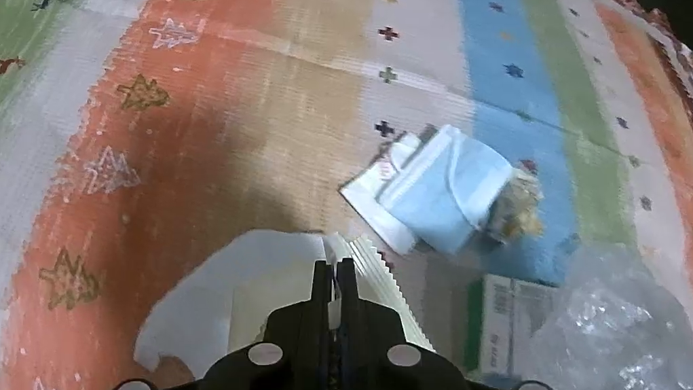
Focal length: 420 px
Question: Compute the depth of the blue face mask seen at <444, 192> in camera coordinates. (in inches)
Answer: 11.5 inches

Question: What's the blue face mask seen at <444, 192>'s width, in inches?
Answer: 2.8 inches

